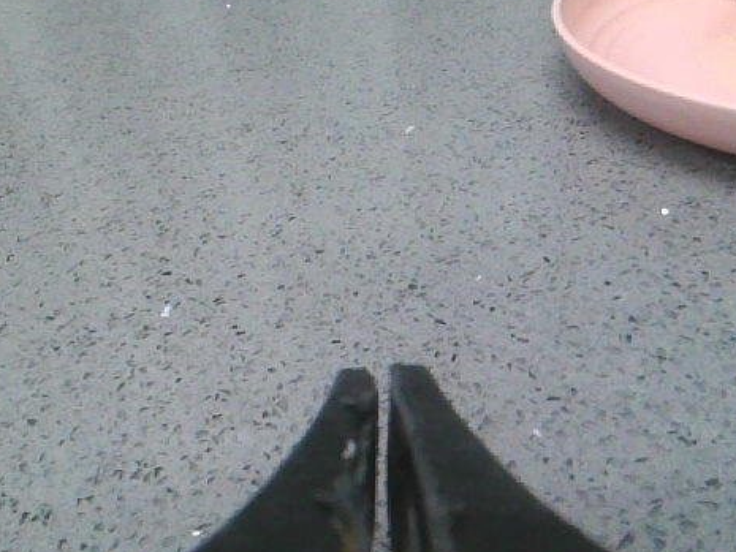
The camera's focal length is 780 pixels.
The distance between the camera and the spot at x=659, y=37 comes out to 32cm.
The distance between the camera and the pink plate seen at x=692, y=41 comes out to 31cm.
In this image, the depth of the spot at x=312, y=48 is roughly 37cm.
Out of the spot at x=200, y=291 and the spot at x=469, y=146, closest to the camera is the spot at x=200, y=291.
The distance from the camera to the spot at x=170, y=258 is 24cm.
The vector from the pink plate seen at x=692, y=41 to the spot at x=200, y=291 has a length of 22cm.
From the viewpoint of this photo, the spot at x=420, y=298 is 21cm away.
